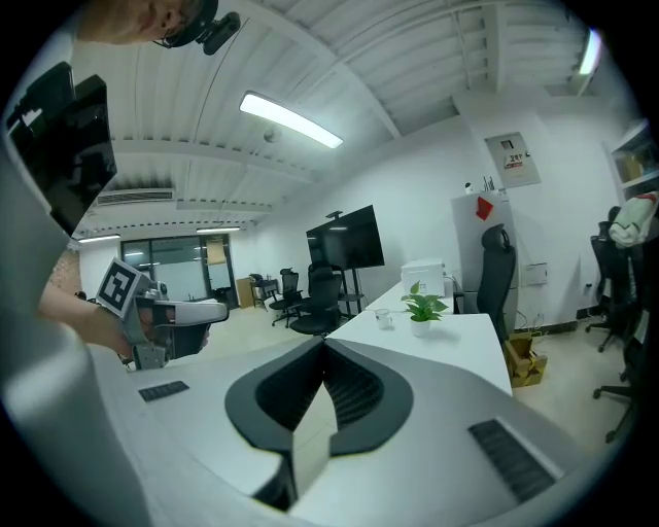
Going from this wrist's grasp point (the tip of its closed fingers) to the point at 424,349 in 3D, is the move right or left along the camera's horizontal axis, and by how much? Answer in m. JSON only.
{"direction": "right", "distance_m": 0.407}

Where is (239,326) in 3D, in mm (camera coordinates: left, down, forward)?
(1925, 1466, 3070)

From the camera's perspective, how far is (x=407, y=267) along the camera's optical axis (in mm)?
1083

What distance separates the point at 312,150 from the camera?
209.6 centimetres

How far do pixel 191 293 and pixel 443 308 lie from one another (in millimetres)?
5672

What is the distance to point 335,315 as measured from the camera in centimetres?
169.8

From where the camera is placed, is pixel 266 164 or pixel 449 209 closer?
pixel 449 209

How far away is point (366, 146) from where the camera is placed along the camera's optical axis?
6.787 ft

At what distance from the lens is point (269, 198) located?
350.2cm

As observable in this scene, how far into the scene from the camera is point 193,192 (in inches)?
92.72

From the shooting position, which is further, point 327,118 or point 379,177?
point 379,177

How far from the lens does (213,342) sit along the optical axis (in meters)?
2.392

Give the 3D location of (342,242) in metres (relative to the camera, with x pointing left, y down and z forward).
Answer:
(-0.217, -0.246, 1.992)

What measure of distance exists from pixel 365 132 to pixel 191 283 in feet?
18.540

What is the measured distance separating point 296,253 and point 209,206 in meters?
2.257

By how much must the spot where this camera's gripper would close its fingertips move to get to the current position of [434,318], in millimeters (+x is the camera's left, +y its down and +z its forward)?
(-473, 193, 461)

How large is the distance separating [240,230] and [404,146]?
196.04 inches

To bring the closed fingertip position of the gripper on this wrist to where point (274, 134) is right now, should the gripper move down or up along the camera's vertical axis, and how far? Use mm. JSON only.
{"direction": "up", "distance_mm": 1351}

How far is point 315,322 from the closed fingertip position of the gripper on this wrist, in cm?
179.2

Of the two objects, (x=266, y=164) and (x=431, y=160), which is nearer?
(x=431, y=160)

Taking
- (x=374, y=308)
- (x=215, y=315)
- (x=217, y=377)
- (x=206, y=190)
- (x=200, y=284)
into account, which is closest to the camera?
(x=215, y=315)

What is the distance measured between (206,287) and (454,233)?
5938 mm

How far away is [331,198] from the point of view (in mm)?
2656

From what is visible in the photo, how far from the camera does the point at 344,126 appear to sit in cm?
164.7

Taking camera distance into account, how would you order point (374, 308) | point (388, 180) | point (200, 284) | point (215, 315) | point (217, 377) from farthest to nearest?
point (200, 284), point (388, 180), point (217, 377), point (374, 308), point (215, 315)

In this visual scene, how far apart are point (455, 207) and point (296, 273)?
277.1 centimetres

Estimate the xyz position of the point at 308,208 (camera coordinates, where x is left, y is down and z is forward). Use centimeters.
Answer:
(35.0, -107.8, 305.8)
